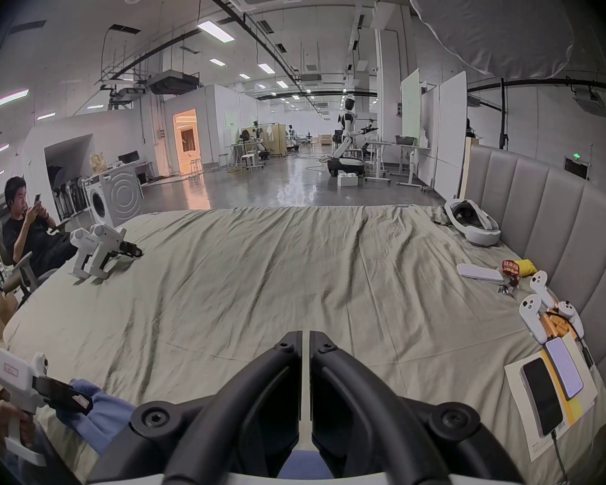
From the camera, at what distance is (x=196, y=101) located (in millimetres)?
5285

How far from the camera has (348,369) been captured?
67 millimetres

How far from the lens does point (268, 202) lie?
9.645 ft

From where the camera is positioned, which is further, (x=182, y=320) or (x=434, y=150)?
(x=434, y=150)

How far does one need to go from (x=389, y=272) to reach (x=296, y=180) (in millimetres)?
3678

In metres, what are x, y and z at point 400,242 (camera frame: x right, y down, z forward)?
(0.312, 0.000, 0.624)

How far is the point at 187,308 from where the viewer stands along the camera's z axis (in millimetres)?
411

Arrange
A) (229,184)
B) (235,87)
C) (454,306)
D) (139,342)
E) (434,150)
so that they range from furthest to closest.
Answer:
(235,87), (229,184), (434,150), (454,306), (139,342)

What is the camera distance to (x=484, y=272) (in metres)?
0.445

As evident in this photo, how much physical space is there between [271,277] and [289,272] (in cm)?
4.8

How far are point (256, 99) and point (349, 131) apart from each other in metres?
4.520

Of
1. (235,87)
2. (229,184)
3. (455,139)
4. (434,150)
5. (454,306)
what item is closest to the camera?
(454,306)

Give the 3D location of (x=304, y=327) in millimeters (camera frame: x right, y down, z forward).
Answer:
(3, 158, 370)

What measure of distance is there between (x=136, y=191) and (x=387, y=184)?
3.878m

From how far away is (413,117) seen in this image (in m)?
2.977

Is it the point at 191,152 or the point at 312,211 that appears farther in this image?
the point at 191,152

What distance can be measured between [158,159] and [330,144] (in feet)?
18.498

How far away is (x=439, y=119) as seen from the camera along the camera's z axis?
7.818 feet

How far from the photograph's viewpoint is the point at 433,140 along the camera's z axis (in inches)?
107.55

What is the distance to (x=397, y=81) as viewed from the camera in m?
4.012

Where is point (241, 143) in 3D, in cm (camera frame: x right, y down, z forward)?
(-186.8, -300.4, 574.6)

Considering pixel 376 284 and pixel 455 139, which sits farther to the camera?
pixel 455 139

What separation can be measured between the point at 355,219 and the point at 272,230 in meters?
0.328
